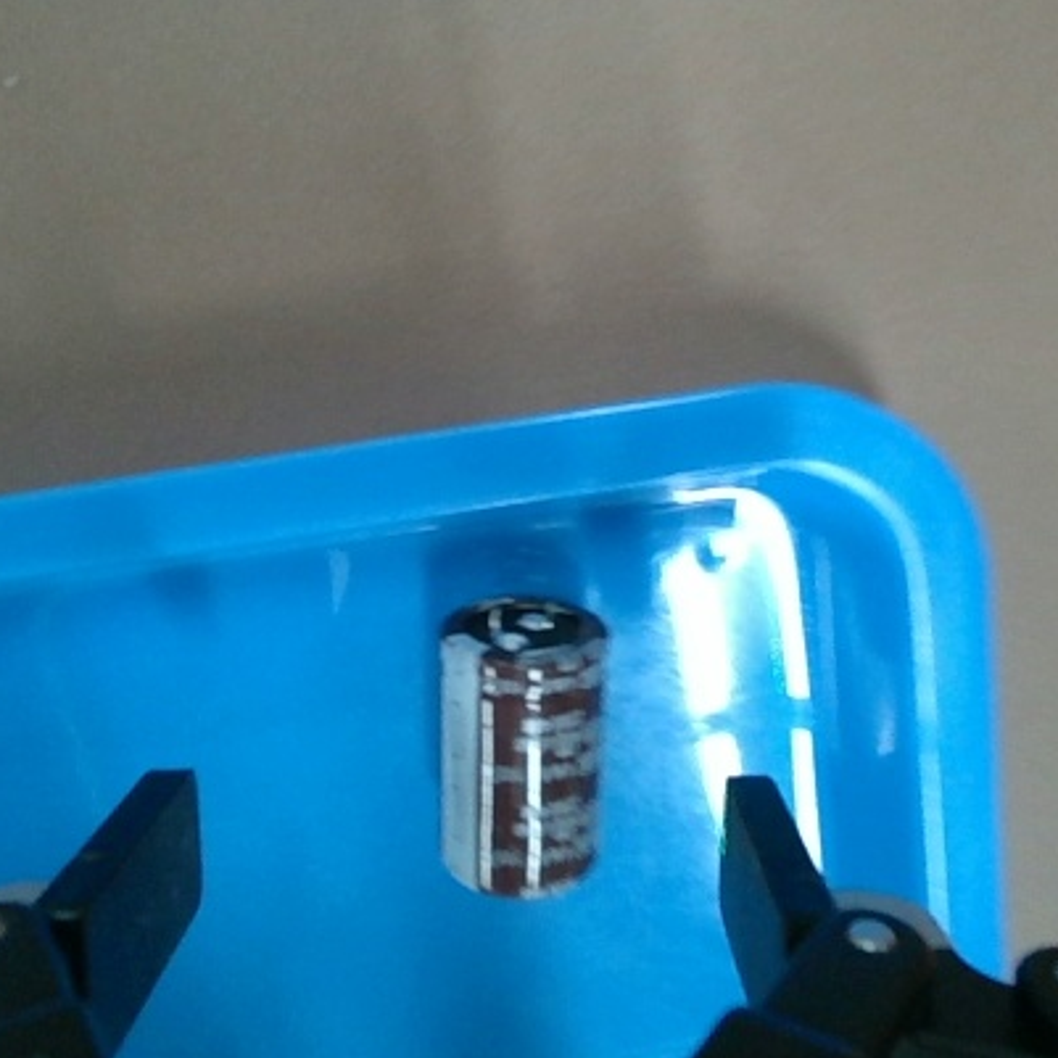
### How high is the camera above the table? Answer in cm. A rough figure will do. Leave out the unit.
19

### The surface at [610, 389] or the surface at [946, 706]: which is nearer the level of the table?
surface at [610, 389]

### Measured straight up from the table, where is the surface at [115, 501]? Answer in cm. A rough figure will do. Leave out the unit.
3

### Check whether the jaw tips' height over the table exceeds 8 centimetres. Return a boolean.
False

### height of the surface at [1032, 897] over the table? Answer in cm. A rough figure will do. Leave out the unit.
0

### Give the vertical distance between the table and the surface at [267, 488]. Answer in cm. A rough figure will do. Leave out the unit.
3

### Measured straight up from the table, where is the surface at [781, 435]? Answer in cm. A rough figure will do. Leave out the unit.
3

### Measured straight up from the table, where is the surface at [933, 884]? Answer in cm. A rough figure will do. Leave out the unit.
3

